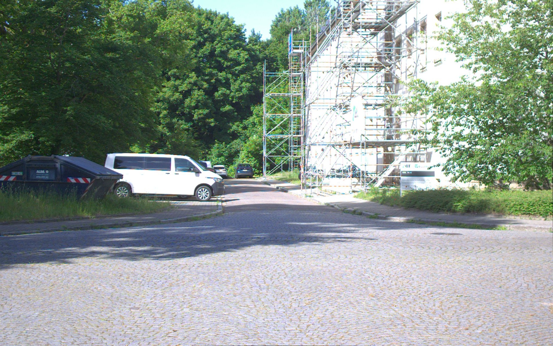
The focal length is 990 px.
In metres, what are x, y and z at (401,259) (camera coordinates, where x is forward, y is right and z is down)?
(16.17, 2.09, 1.46)

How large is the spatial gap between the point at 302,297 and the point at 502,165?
2275 centimetres

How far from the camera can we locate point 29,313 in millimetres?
10098

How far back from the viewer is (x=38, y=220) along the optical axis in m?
25.3

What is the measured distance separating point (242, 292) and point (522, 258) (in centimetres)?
656

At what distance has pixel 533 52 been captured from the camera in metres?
32.0

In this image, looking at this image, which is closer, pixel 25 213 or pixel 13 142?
pixel 25 213

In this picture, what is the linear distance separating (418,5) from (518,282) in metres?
31.4

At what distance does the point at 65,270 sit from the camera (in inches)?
548

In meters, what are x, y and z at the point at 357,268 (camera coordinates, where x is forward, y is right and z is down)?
(14.49, 1.22, 1.43)

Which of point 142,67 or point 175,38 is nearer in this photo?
point 142,67

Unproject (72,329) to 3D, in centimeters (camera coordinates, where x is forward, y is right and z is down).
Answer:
(913, -187, 147)

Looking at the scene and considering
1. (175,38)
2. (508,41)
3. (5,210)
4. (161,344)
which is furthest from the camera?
(175,38)

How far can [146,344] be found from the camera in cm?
829

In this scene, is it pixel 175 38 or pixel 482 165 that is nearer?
pixel 482 165

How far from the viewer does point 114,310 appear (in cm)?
1022

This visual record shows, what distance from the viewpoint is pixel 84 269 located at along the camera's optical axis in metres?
14.1

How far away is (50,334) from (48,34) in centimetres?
5950

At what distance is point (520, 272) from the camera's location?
1436 centimetres

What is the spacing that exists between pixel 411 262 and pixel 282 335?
7.20 metres

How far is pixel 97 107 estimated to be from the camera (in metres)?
58.1

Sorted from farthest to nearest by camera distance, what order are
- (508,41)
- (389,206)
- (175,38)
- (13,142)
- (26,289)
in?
(175,38) → (13,142) → (389,206) → (508,41) → (26,289)

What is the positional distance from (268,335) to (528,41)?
2230 centimetres
